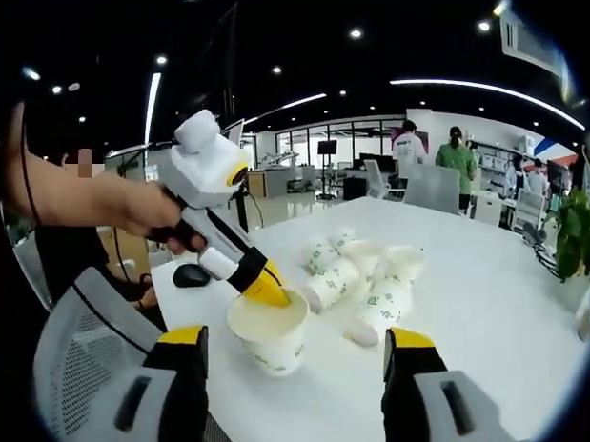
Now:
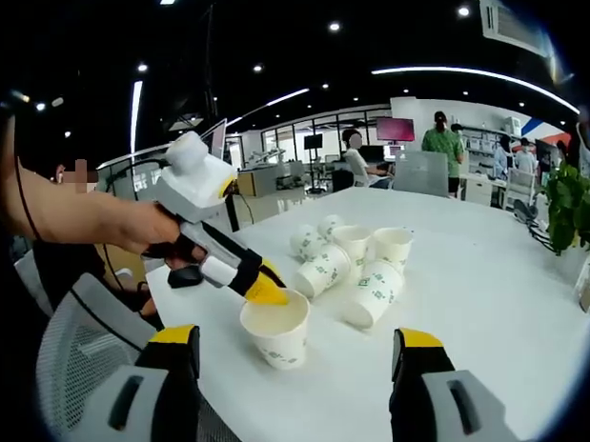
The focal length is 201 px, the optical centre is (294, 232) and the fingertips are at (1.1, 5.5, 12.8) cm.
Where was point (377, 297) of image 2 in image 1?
[384, 317]
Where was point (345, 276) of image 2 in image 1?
[354, 292]
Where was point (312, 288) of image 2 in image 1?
[320, 302]
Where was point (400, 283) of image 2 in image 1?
[408, 303]
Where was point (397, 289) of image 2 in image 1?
[405, 309]
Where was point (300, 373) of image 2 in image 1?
[298, 385]
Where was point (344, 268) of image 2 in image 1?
[353, 283]
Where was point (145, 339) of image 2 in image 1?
[150, 340]
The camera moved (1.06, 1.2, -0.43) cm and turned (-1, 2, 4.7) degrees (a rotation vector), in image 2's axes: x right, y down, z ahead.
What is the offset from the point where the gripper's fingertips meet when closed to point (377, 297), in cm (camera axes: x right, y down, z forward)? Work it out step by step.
Match in image 1: (384, 317)
Lens distortion: too large to triangulate
Depth by eye ≈ 23.4 cm
Right of the camera ≈ 10.6 cm
Down from the camera ≈ 8.4 cm
Offset = (right, down, depth) - fingertips = (10.6, 8.4, 23.4) - (1.1, 5.5, 12.8) = (9.5, 2.9, 10.6) cm
Between the fingers? no
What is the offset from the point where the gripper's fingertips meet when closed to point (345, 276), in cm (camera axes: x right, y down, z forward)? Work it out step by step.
Match in image 1: (354, 292)
Lens distortion: small
With the camera's turn undone = (354, 292) rotated by (1, -2, -4.7) degrees = (351, 283)
Parallax in y = 283 - 276 = 7 px, too small to triangulate
Depth by eye ≈ 34.3 cm
Right of the camera ≈ 9.0 cm
Down from the camera ≈ 7.8 cm
Offset = (right, down, depth) - fingertips = (9.0, 7.8, 34.3) - (1.1, 5.5, 12.8) = (7.9, 2.3, 21.5) cm
Between the fingers? no
